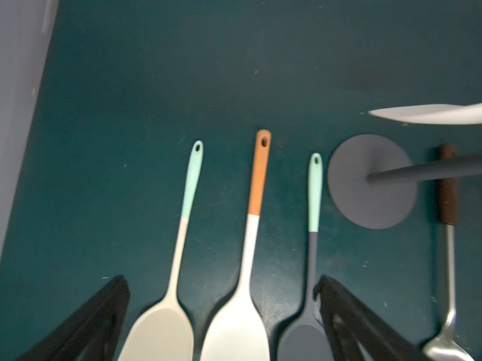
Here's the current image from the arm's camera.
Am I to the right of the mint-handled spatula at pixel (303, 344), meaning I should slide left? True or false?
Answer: false
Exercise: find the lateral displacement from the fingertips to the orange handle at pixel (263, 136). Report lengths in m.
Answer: 0.062 meters right or so.
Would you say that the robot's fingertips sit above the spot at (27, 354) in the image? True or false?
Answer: True.
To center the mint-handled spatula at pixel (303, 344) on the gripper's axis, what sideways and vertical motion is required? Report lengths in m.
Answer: Shift 0.114 meters right and 0.240 meters down.
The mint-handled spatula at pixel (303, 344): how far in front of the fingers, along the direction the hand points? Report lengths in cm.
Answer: About 9.0 centimeters, forward only.
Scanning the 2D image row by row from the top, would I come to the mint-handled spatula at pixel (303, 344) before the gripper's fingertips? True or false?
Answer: False.
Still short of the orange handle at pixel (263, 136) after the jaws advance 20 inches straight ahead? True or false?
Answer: false
